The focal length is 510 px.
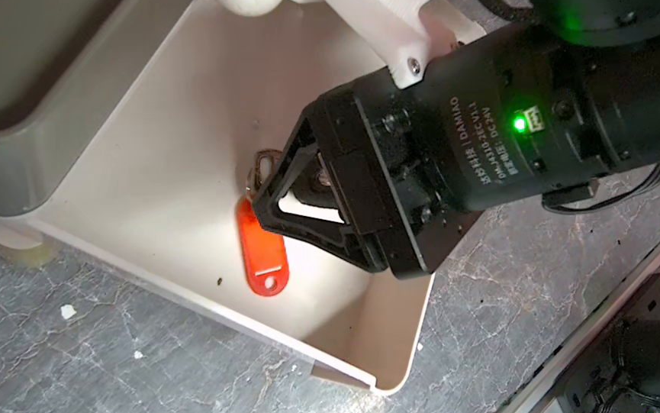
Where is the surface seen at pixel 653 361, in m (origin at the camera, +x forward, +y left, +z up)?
(0.425, -0.274, -0.122)

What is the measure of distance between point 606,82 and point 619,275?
17.28 inches

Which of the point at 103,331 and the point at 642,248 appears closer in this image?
the point at 103,331

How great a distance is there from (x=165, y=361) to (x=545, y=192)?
0.772 feet

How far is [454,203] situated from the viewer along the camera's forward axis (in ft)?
0.598

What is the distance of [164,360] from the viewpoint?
30.8 centimetres

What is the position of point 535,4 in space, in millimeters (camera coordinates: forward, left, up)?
(123, -51, 47)

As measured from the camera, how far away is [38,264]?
11.26 inches

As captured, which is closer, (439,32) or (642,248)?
(439,32)

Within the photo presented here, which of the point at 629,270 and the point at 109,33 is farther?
the point at 629,270

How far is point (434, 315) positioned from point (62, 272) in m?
0.255

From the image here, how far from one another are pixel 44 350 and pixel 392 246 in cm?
21.0

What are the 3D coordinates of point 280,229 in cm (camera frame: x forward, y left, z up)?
(23.8, 2.2, -1.0)

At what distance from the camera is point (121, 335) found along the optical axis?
300 mm

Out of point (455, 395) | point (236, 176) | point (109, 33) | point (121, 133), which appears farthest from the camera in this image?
point (455, 395)

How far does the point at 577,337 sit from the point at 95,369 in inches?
15.68

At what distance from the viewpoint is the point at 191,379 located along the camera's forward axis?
31.3 centimetres

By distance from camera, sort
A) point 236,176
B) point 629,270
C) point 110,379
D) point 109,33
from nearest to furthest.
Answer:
point 109,33 < point 236,176 < point 110,379 < point 629,270

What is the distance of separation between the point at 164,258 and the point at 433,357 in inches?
9.04

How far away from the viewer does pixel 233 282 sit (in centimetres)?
25.6

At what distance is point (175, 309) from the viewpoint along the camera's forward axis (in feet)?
1.033

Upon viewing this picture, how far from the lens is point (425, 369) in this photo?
0.385 m

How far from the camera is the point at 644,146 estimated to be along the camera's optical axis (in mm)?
139
